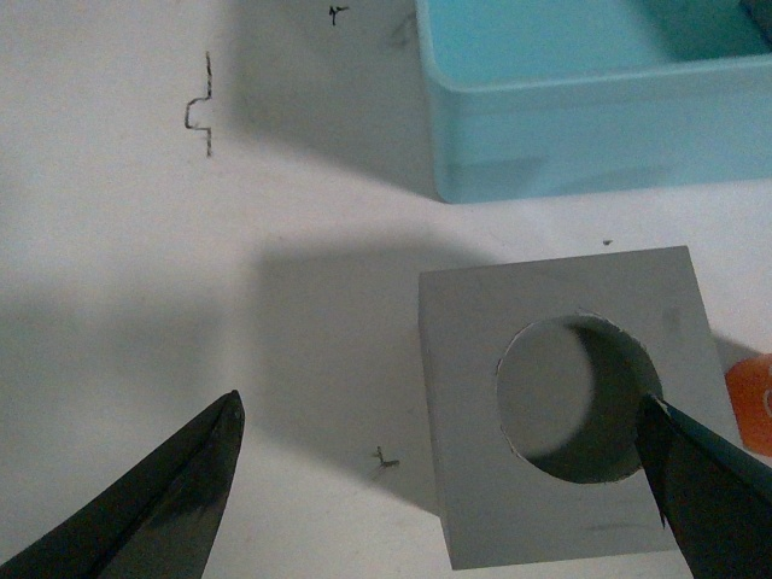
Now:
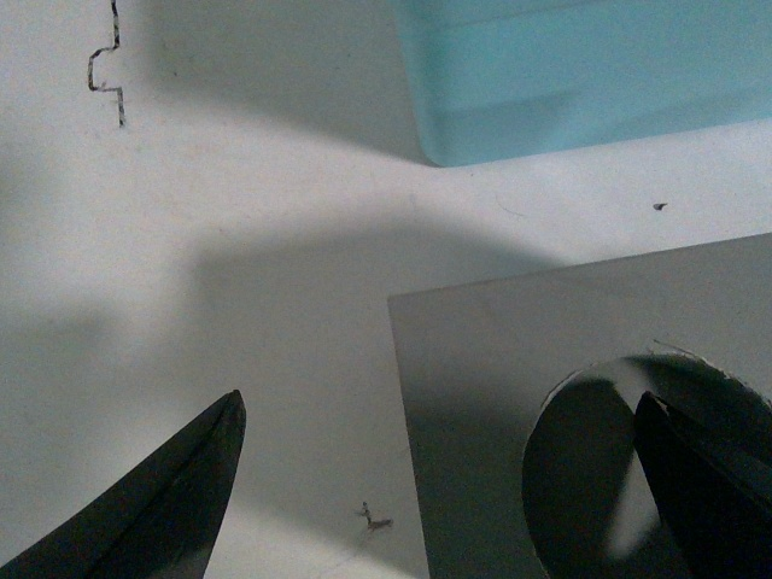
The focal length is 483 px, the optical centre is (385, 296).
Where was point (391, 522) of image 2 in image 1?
[398, 462]
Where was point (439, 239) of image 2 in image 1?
[445, 256]
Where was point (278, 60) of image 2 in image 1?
[331, 117]
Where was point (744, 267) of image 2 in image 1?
[635, 268]
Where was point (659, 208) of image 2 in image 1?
[607, 243]
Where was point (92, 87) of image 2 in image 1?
[187, 126]
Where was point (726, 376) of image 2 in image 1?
[620, 330]
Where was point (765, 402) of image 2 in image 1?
[642, 346]
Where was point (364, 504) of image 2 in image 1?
[378, 448]
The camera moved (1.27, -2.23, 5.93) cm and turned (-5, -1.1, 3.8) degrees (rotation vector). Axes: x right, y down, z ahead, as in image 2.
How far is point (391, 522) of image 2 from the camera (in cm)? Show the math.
Match in image 1: (398, 462)
Lens distortion: small
Without the rotation = (398, 462) rotated by (5, 1.1, -3.8) degrees = (416, 415)
Shift in y = 415 - 522 = -107 px
Pixels from centre = 415 - 296 = 119 px
Depth = (focal length * move down - pixels from centre * move ahead) / shift = (483 * (-2.23) - 119 * 5.93) / (-107) = (-1077.09 - 705.67) / (-107) = -1782.76 / (-107) = 16.7 cm
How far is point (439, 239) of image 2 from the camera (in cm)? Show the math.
Match in image 1: (445, 256)
Lens distortion: small
Without the rotation = (445, 256) rotated by (5, 1.1, -3.8) degrees = (451, 209)
Shift in y = 209 - 239 = -30 px
Pixels from centre = 209 - 296 = -87 px
Depth = (focal length * move down - pixels from centre * move ahead) / shift = (483 * (-2.23) - (-87) * 5.93) / (-30) = (-1077.09 - (-515.91)) / (-30) = -561.18 / (-30) = 18.7 cm
